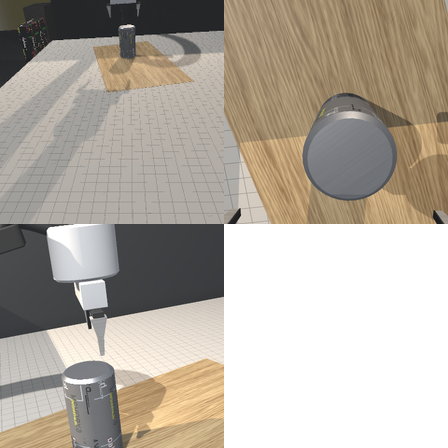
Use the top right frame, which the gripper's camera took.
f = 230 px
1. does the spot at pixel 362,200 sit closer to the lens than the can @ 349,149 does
no
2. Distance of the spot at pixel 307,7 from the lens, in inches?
about 10.1 in
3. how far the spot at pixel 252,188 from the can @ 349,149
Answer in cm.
about 19.3 cm
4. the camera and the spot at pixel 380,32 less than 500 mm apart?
yes
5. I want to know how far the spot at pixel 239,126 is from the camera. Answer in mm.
about 283 mm
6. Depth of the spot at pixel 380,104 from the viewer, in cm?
about 27.5 cm
